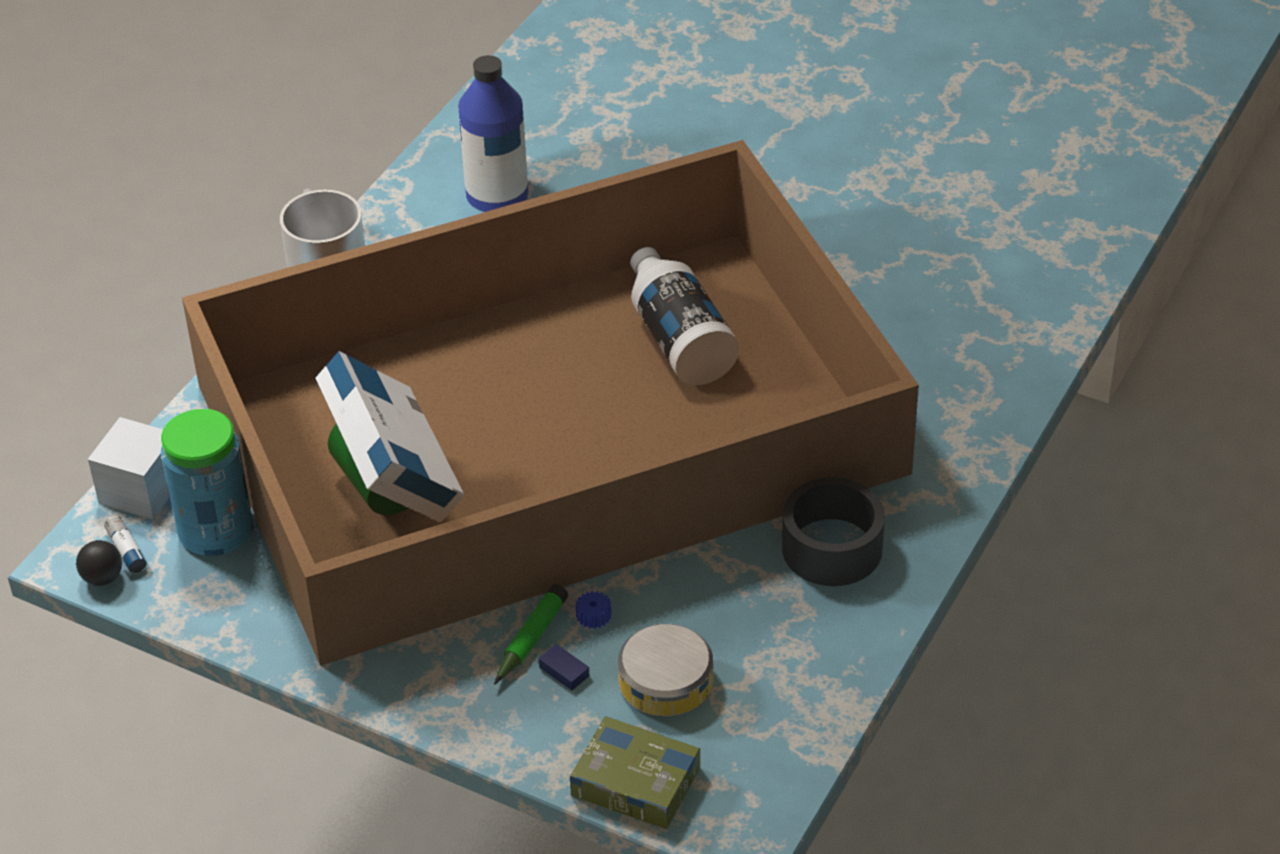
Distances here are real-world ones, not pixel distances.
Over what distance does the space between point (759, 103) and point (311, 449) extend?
70.7 centimetres

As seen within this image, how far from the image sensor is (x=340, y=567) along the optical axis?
231.7 cm

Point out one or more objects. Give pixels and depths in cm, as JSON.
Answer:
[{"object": "jar", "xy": [206, 482], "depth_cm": 241.5}, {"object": "battery", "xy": [125, 544], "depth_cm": 248.0}]

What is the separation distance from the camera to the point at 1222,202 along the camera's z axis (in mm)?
3838

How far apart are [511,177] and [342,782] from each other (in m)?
0.790

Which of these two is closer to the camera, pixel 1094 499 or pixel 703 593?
pixel 703 593

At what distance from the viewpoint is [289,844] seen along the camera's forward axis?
120.87 inches

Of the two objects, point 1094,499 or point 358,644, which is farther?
point 1094,499

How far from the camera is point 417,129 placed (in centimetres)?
401.2

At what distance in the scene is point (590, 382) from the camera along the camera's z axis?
2.644 metres

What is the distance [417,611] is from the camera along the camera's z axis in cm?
239.6

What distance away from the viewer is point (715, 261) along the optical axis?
9.090ft

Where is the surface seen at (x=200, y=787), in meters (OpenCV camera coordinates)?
(-0.522, 0.428, 3.132)

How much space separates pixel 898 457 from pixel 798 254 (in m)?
0.247

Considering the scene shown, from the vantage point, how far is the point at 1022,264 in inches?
108.74

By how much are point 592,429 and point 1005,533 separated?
3.152ft

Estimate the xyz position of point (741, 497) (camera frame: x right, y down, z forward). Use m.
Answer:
(0.095, 0.066, 2.470)
